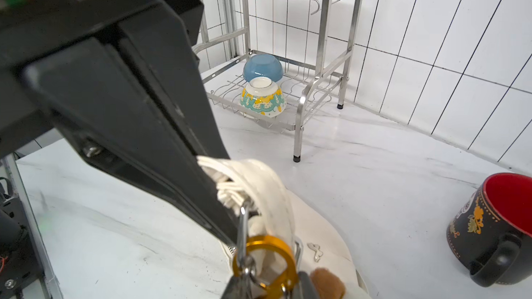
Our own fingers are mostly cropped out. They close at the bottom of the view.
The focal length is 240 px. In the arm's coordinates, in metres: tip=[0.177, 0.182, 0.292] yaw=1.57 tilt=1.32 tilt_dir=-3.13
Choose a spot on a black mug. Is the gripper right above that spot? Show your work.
Black mug: at (494, 233)
Going straight down, the gripper lands at: (270, 285)
Offset right in the picture ≈ 0.280 m
Offset up in the picture ≈ 0.131 m
Picture right, in the arm's axes = (cos(yaw), sin(yaw)) = (cos(1.57), sin(1.57)) = (0.001, 1.000)
Picture up, in the arm's axes = (-sin(yaw), cos(yaw)) = (-1.000, 0.001)
Move = offset right * picture right + offset up * picture up = 0.280 * (0.001, 1.000) + 0.131 * (-1.000, 0.001) = (-0.131, 0.280) m
Target = tip + move = (0.177, 0.182) + (-0.131, 0.280) = (0.046, 0.462) m
Distance to move = sqrt((-0.131)^2 + 0.280^2) = 0.309 m
Lined up (within 0.02 m)? 0.309 >= 0.02, so no
